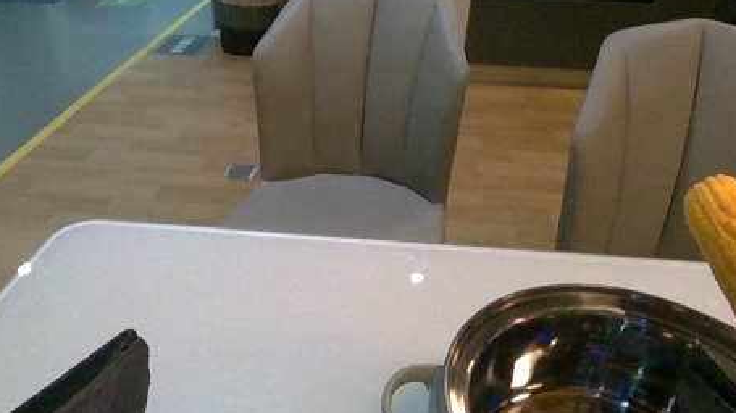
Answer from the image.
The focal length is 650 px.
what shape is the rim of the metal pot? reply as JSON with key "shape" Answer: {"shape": "round"}
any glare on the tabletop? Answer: Yes, there are a couple of small bright reflections on the white surface.
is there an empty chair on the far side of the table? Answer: Yes, there are chairs across the table with nobody in them.
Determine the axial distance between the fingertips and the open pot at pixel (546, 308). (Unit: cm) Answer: 29.8
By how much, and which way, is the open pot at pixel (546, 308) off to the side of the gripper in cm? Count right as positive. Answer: 13.3
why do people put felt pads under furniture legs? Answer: to avoid scratching the floor
